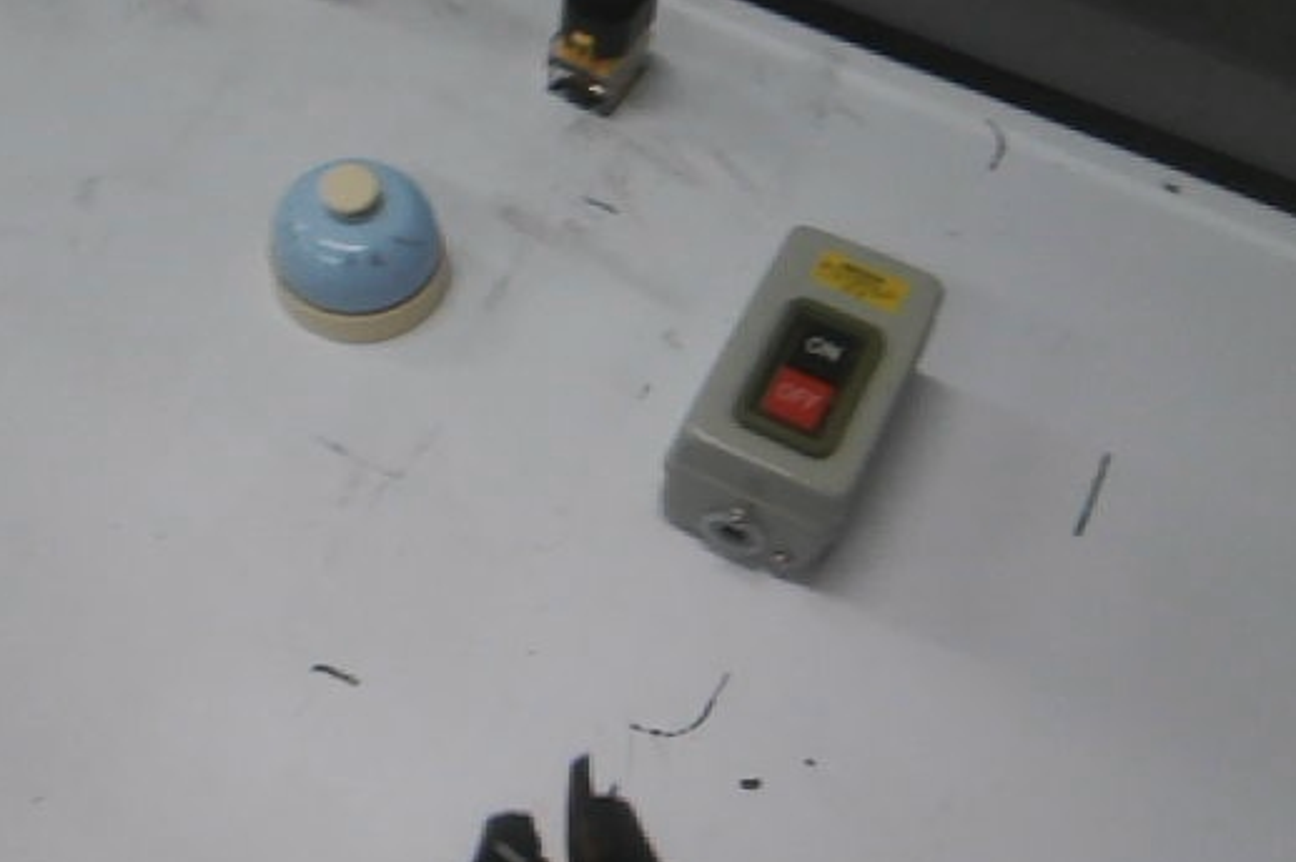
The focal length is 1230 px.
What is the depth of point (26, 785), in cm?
35.5
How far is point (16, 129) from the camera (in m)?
0.473
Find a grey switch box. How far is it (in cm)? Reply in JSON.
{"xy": [780, 434], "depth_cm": 36.5}
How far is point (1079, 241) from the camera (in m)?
0.479
